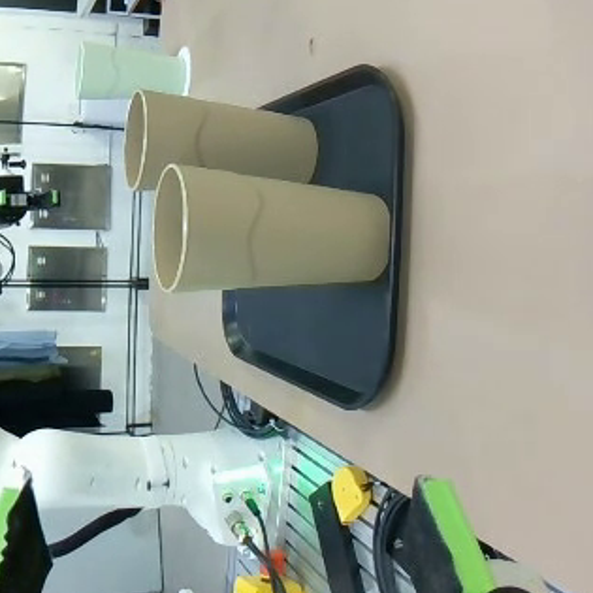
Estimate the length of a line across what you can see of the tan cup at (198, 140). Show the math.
Physical size ≈ 17.0 cm
Opposite edges: (125, 140), (315, 140)
Size in pixels = 315 - 125 = 190 px
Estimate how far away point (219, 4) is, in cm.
83.1
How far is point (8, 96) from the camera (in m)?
4.20
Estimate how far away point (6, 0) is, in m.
4.25
